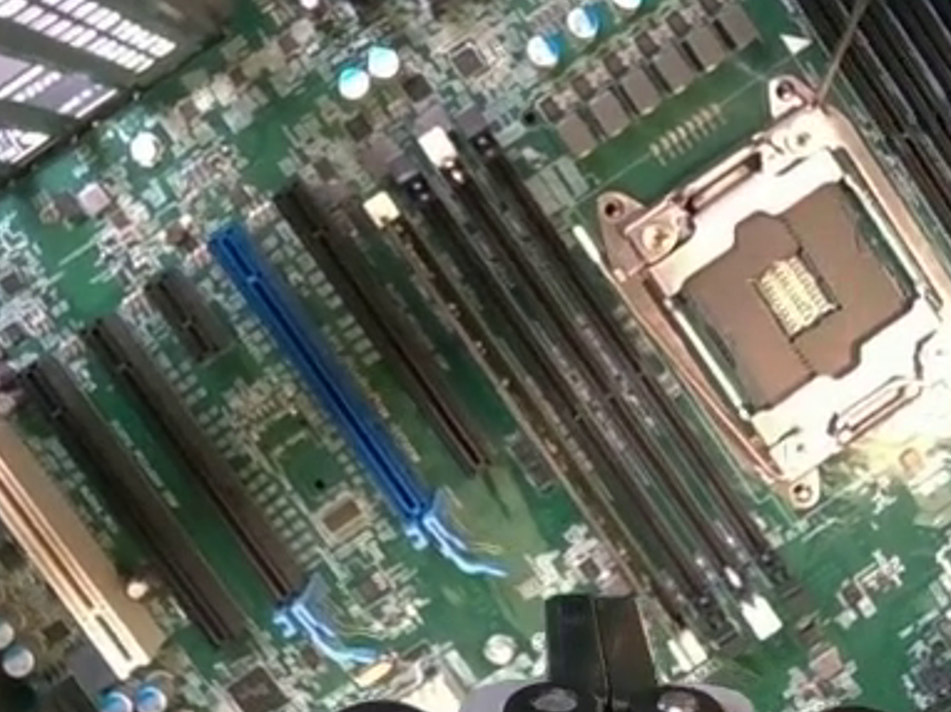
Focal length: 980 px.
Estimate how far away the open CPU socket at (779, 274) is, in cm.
26.6
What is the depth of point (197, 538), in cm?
26.4
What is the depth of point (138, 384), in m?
0.251
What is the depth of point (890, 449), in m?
0.270
